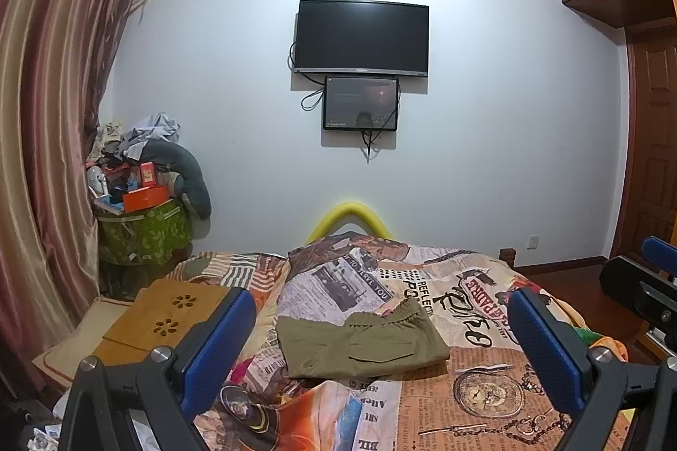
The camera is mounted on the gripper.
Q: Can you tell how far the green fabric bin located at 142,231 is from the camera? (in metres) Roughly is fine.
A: 1.1 m
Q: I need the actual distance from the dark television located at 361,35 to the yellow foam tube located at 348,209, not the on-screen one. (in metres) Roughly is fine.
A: 1.0 m
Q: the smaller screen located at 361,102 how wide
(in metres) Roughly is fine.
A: 0.4 m
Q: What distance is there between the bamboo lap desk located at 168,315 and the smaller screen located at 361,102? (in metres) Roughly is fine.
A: 1.3 m
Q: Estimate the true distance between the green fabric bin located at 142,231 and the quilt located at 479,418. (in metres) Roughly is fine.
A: 1.6 m
